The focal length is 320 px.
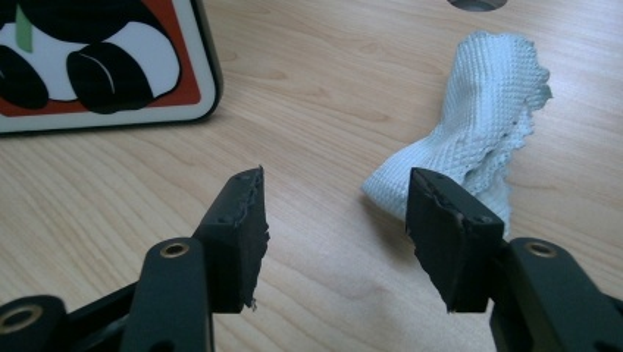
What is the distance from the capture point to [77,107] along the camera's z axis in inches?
8.36

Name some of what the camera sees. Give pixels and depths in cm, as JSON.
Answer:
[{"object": "cloth", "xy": [476, 125], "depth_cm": 14.5}]

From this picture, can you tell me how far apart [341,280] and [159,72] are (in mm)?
162

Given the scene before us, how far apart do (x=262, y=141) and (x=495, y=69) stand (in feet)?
0.443

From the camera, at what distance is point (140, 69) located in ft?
0.637

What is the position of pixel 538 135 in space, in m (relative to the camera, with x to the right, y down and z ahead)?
(0.133, -0.023, 0.185)

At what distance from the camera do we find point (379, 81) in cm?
22.3

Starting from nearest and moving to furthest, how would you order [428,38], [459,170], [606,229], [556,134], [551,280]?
[551,280] < [459,170] < [606,229] < [556,134] < [428,38]

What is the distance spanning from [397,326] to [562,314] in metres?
0.098

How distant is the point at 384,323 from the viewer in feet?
0.459

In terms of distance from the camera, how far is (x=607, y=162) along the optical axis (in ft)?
0.559

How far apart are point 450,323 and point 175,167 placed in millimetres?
174

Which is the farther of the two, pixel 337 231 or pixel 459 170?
pixel 337 231

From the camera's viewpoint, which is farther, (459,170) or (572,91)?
(572,91)

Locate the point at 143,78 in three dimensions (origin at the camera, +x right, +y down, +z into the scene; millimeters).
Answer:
(-104, -61, 198)

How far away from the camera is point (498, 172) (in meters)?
0.143

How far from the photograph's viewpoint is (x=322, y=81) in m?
0.229

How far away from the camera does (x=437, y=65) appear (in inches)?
8.88
